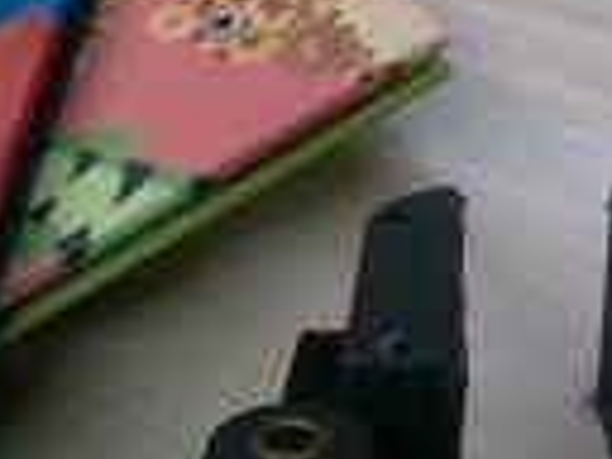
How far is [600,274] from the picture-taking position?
142 millimetres

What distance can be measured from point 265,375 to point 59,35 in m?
0.052

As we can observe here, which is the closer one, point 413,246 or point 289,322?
point 413,246

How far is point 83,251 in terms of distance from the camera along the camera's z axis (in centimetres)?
12.3

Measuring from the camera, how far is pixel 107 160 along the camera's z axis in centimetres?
12.8

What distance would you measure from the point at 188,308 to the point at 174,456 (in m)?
0.021

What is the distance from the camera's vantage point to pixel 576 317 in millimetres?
140

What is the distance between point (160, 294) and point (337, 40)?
47mm

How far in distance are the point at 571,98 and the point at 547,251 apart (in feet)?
0.087

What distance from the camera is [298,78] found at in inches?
5.10

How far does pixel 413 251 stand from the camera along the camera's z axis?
9.0cm

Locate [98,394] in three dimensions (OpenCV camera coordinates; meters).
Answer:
(-0.028, 0.023, 0.148)

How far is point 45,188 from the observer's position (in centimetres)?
12.7

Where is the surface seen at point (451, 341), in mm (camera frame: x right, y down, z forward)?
(11, 8, 77)

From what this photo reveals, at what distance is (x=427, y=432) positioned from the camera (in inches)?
2.94

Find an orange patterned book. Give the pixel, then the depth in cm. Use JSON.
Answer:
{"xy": [236, 26], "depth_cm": 13.5}
